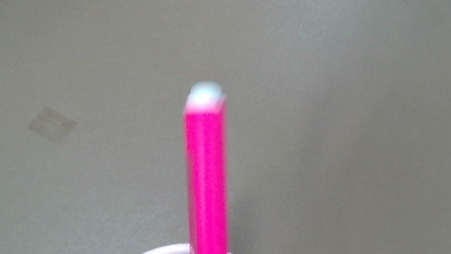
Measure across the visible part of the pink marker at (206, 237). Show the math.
Real size ≈ 1.4 cm
Opposite edges: (190, 238), (226, 237)
Size in pixels = √((226 − 190)² + (238 − 237)²) = 36 px
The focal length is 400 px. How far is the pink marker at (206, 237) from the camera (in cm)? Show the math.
Distance from the camera = focal length × real size / size in pixels = 400 × 1.4 / 36 = 15.6 cm
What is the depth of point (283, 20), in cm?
38.1
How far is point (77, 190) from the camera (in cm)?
27.2
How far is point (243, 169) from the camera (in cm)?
30.1
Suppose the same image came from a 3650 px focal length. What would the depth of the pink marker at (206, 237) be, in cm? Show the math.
Distance from the camera = focal length × real size / size in pixels = 3650 × 1.4 / 36 = 141.9 cm
